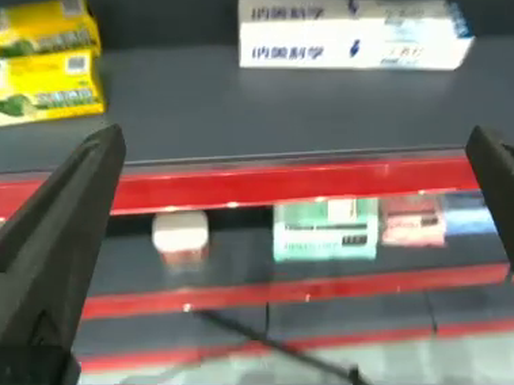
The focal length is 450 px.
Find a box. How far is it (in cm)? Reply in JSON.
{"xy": [339, 33], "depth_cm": 40.2}
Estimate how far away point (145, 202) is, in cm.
37.8
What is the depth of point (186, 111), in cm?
40.0
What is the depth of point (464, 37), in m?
0.409
